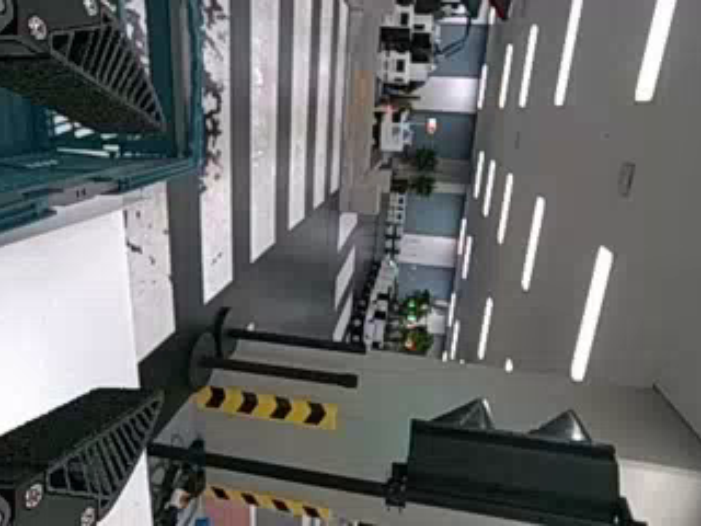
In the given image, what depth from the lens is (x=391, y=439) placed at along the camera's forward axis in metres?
2.489

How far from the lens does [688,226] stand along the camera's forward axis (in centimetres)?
283.1

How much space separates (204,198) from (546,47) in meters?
6.163

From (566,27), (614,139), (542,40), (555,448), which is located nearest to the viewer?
(555,448)

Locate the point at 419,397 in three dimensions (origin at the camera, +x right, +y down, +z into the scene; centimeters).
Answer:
(39.4, 77.5, 274.3)

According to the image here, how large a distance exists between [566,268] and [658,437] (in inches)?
103.91

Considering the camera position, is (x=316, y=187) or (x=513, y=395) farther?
(x=316, y=187)

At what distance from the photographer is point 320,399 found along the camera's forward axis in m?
2.652

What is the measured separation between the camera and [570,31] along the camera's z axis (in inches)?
219.28

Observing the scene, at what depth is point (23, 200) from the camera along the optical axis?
24.6 cm

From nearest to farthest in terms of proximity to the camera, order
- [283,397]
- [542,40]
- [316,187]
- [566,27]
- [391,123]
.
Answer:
[283,397]
[316,187]
[566,27]
[542,40]
[391,123]

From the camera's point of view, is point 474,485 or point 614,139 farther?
point 614,139

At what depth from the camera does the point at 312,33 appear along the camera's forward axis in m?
4.192

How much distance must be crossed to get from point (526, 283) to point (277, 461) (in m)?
4.740

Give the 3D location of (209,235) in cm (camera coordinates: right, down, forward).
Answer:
(-77.5, -15.0, 258.2)

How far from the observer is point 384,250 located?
14.501 m

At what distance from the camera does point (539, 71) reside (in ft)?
22.832

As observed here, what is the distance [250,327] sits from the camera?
3459 millimetres

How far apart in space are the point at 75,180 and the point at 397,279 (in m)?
14.757

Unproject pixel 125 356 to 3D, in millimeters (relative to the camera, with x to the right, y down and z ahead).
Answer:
(-296, 123, 615)

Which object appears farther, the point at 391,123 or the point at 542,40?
the point at 391,123

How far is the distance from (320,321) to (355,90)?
3.236 metres

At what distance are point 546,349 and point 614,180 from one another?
2082 millimetres
